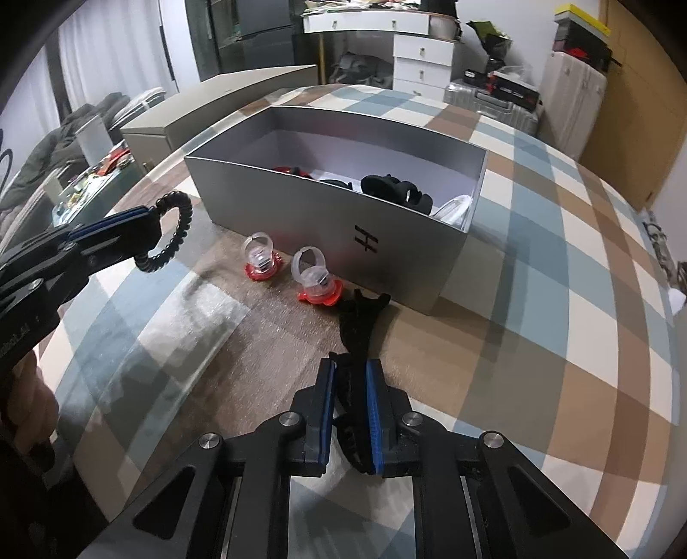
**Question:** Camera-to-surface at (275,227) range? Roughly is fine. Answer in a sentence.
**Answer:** The estimated depth of the surface at (275,227) from the camera is 15 centimeters.

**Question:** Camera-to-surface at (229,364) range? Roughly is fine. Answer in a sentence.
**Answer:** The estimated depth of the surface at (229,364) from the camera is 13 centimeters.

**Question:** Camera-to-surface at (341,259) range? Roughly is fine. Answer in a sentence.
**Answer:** The estimated depth of the surface at (341,259) from the camera is 15 centimeters.

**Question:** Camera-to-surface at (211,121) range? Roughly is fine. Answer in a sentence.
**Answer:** The estimated depth of the surface at (211,121) from the camera is 32 centimeters.

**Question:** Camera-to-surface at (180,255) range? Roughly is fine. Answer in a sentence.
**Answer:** The estimated depth of the surface at (180,255) from the camera is 17 centimeters.

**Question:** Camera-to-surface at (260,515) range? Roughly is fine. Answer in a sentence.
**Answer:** The estimated depth of the surface at (260,515) from the camera is 4 centimeters.

